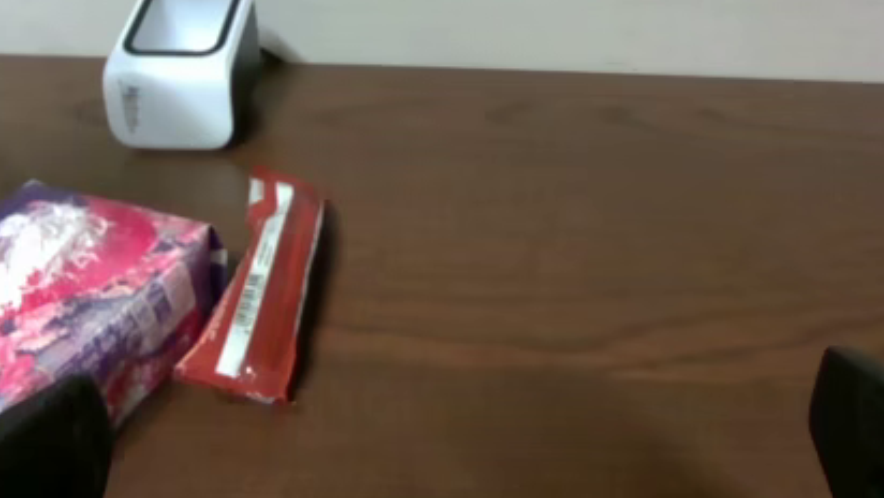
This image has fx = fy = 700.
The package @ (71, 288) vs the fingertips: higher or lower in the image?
The package @ (71, 288) is higher in the image.
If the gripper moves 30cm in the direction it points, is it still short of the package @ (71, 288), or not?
No.
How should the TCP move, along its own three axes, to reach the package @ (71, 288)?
Go 15.1cm to the left, 8.8cm down and 16.1cm forward.
